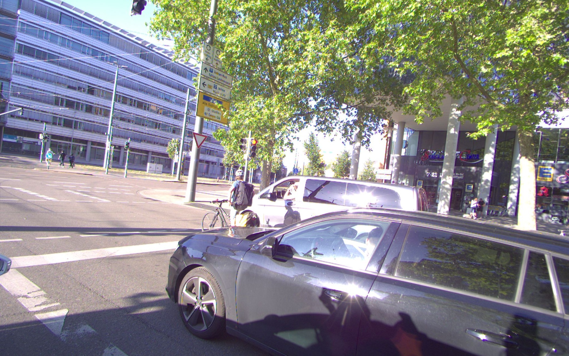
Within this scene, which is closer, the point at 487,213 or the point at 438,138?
the point at 487,213

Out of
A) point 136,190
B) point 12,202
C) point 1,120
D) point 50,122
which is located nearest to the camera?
point 12,202

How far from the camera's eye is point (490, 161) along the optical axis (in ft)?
89.1

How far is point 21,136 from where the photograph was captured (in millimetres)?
48556

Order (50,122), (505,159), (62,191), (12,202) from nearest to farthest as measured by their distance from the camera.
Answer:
1. (12,202)
2. (62,191)
3. (505,159)
4. (50,122)

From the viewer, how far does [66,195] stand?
1169 centimetres

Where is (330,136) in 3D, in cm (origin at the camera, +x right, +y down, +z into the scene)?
(274, -292, 1795)

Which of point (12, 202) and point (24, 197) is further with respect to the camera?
point (24, 197)

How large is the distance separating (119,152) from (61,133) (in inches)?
421

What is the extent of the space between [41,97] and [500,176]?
6778 centimetres

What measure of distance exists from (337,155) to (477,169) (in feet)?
71.6

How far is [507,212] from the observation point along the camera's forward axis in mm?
31860

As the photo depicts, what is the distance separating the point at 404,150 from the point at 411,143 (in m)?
1.30

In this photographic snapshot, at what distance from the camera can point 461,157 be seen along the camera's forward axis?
106 ft

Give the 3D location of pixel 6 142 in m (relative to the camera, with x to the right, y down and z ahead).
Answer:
(-45.29, -6.72, 47.50)

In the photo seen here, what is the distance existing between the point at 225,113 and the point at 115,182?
39.4ft

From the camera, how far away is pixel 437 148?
1635 inches

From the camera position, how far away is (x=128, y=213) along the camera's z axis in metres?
9.52

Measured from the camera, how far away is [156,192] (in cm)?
1846

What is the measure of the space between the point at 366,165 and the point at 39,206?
50.6 meters

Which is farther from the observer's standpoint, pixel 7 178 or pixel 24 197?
pixel 7 178

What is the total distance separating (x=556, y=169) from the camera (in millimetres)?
30679

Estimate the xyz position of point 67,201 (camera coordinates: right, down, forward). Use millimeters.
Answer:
(-7633, 511, 10228)
